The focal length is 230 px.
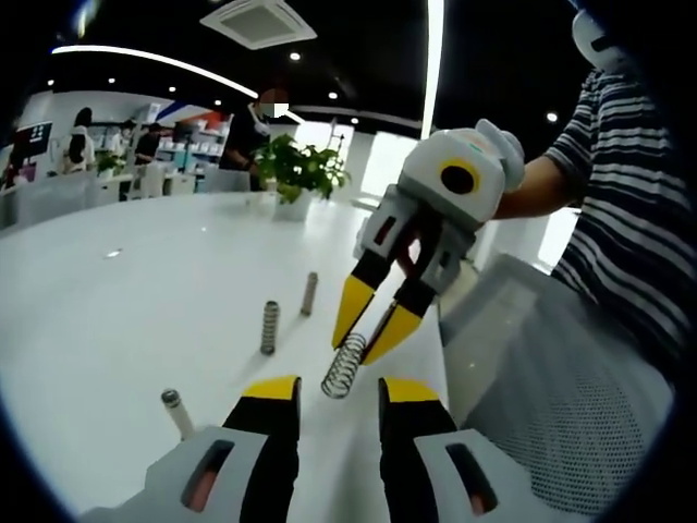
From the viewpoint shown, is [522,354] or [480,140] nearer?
[480,140]

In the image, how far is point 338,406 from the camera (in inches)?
6.85

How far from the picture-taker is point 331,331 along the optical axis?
27.7 centimetres

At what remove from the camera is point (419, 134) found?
3975 millimetres

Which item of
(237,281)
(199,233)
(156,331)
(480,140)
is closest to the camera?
(480,140)

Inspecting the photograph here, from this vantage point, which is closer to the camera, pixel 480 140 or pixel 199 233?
pixel 480 140

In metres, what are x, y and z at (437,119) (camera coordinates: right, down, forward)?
(1.693, -2.745, 3.315)

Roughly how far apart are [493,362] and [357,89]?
14.858 ft

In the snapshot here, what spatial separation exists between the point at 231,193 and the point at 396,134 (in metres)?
4.22

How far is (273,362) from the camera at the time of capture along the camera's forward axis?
20.5 centimetres

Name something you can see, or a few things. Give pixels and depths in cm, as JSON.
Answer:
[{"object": "spring", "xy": [344, 365], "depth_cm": 14.5}]

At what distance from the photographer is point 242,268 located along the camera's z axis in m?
0.38

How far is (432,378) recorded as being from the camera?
9.11 inches

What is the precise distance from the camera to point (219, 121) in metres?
3.67

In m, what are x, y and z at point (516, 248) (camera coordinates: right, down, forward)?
(3.162, -0.377, 3.366)

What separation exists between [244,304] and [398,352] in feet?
0.67

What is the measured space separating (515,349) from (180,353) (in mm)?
380

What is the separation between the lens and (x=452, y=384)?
0.888ft
